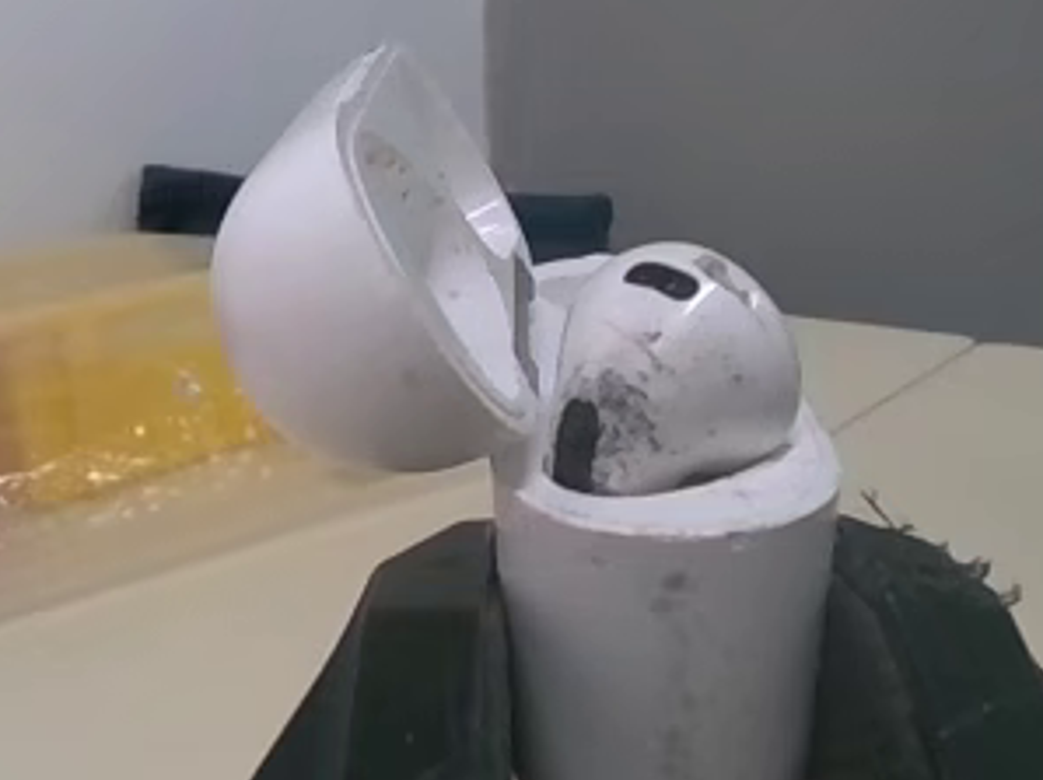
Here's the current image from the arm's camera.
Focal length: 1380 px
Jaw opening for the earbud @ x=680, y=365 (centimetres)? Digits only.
1.4
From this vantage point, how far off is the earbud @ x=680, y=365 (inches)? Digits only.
3.0
